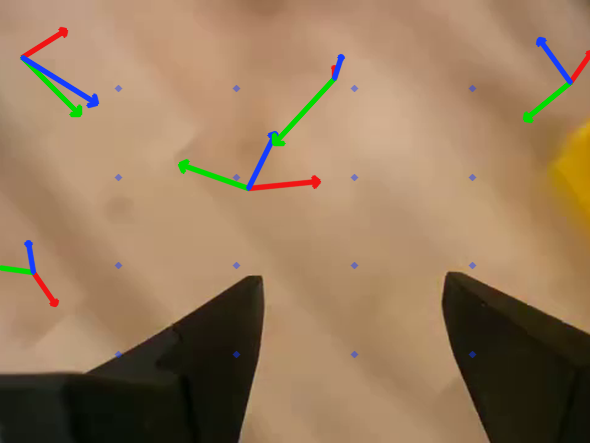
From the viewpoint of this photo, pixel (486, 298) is 8.4 cm away.
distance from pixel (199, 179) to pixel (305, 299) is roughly 9.9 cm
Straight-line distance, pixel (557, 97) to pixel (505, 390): 21.6 cm.
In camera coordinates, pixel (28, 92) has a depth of 26.9 cm.
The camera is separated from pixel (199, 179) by 25.2 cm.
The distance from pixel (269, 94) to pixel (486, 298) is 19.8 cm.
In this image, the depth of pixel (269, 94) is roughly 24.8 cm.
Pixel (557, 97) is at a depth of 22.4 cm.
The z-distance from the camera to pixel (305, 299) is 24.0 cm.
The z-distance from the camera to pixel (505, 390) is 7.4 cm.
